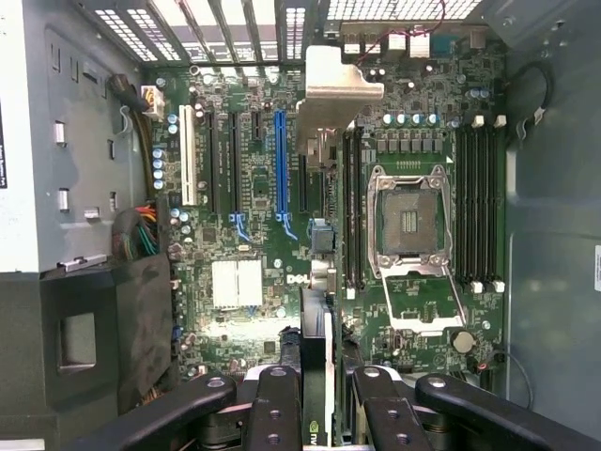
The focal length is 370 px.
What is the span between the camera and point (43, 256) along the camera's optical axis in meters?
0.195

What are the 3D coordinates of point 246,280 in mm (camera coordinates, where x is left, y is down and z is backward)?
(48, 46, -335)

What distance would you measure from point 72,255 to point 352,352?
0.181 metres

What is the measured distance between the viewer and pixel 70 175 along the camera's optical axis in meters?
0.222

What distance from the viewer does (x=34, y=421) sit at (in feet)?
0.648

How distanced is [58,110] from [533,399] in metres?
0.411

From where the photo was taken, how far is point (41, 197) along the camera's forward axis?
0.195 meters

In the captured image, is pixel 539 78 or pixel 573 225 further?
pixel 539 78

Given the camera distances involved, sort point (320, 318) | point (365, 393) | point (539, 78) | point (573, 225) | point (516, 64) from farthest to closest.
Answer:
point (516, 64) > point (539, 78) > point (573, 225) > point (320, 318) > point (365, 393)

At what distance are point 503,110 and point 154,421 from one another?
368mm

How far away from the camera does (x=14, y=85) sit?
18.5 cm

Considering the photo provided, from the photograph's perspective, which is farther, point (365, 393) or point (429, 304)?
point (429, 304)

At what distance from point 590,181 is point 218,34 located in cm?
27.8

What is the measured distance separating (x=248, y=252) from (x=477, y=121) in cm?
23.1

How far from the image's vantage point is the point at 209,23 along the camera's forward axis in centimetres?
25.7

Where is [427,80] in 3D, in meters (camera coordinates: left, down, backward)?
(-0.116, -0.135, -0.333)

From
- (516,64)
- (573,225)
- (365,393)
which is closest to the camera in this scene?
(365,393)

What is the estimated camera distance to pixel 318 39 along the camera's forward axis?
31.1cm

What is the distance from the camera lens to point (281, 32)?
0.268 metres

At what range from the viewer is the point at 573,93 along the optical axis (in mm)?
256

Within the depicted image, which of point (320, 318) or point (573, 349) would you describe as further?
point (573, 349)

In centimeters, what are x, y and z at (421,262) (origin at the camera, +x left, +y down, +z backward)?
(-11.0, 3.0, -33.5)

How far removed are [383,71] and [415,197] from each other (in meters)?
0.114
